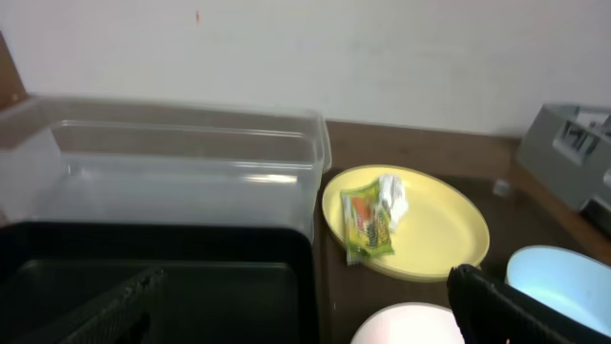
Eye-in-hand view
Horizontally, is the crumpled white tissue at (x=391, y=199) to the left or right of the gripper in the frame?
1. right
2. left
1
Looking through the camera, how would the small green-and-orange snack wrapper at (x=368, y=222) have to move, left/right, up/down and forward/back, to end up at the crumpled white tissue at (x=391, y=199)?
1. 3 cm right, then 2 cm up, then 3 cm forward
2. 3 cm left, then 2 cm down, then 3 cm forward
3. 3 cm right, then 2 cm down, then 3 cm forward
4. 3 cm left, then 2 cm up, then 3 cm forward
1
